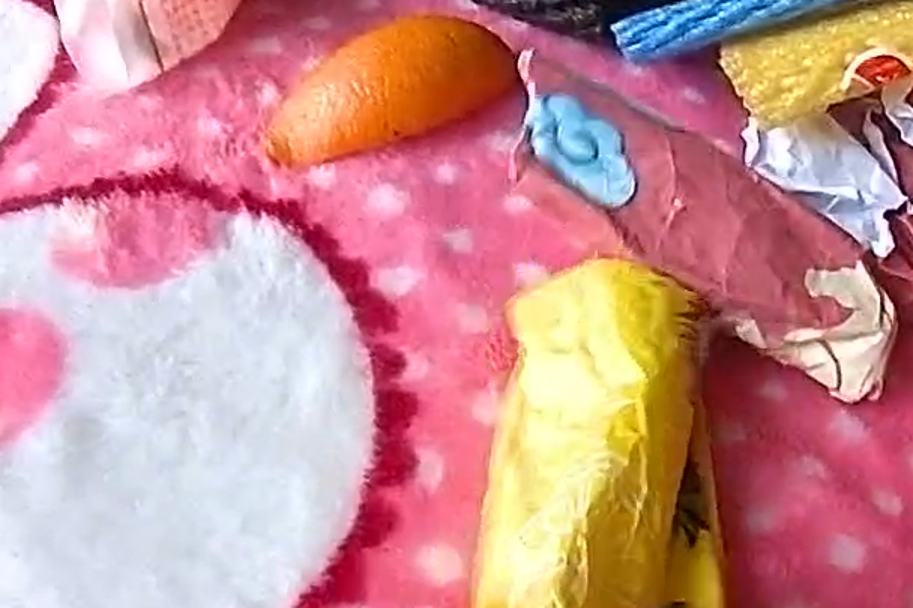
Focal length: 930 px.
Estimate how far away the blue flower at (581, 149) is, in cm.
17.5
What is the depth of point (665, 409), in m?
0.14
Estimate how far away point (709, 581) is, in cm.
13.9
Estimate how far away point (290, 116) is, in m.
0.19
